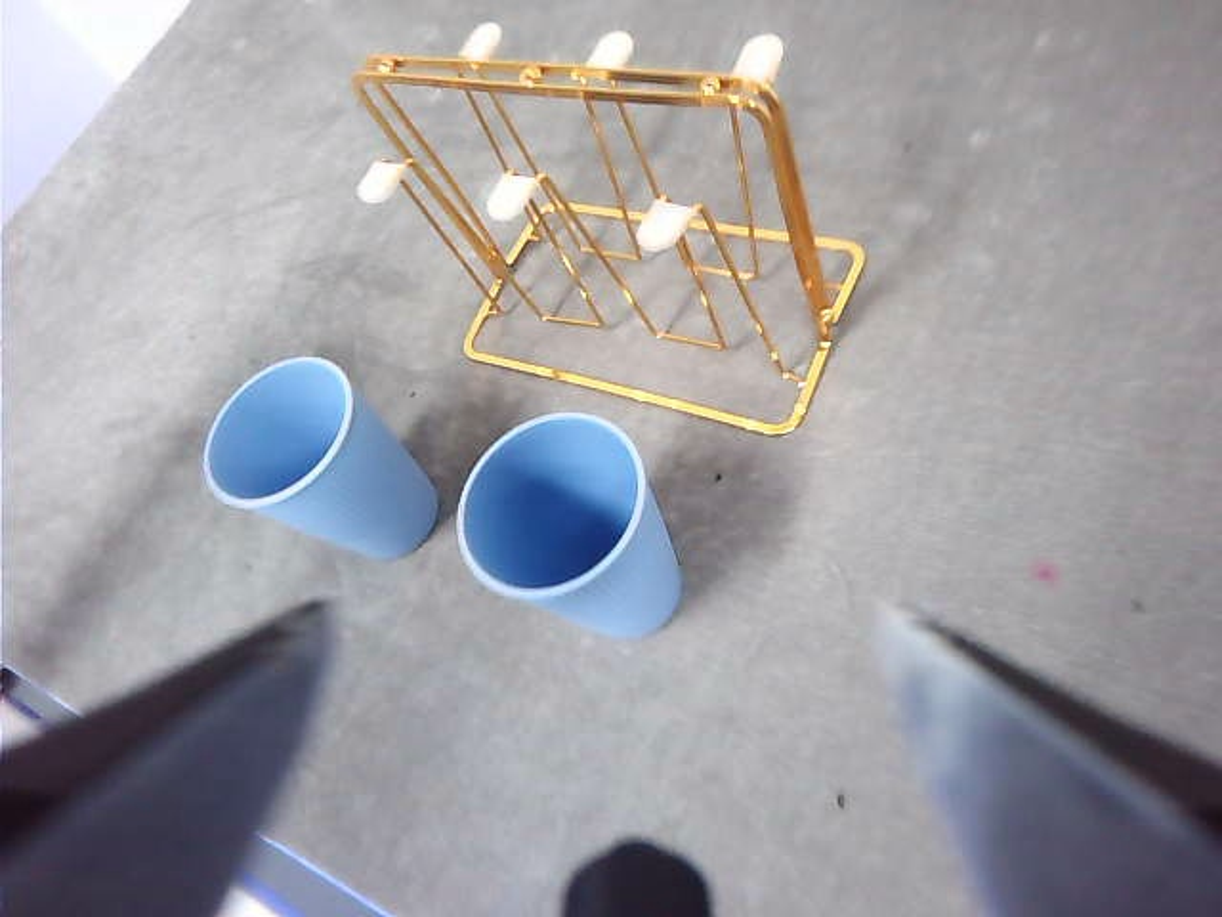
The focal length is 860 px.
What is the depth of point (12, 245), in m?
0.79
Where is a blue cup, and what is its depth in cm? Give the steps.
Location: (298, 453)
Opposite edges: (219, 411), (434, 490)
Apparent size = sqrt((434 - 219)^2 + (490 - 411)^2) = 229 px
True size ≈ 11.9 cm
Depth = focal length * true size / apparent size = 860 * 11.9 / 229 = 44.7 cm
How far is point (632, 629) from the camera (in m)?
0.41
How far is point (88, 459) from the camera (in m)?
0.62
